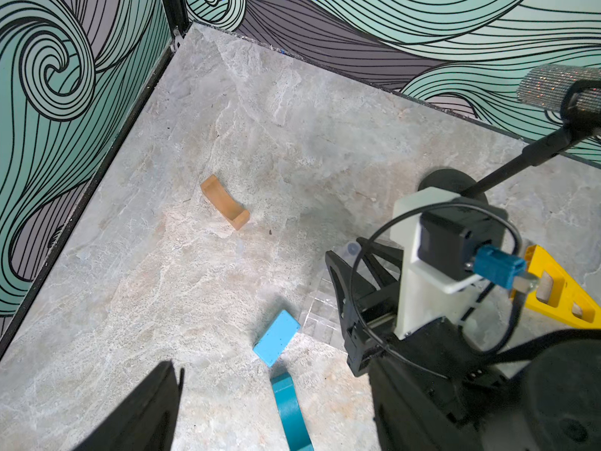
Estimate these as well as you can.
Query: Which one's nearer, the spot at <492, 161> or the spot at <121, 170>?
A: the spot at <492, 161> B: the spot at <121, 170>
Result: B
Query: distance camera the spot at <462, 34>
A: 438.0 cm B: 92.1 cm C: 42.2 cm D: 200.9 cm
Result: C
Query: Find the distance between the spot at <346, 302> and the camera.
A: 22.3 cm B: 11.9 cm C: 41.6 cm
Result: A
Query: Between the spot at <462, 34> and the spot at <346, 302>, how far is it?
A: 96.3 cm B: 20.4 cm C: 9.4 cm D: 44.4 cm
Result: D
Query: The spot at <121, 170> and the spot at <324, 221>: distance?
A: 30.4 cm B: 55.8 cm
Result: A
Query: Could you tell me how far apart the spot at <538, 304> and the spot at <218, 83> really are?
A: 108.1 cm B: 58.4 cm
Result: B
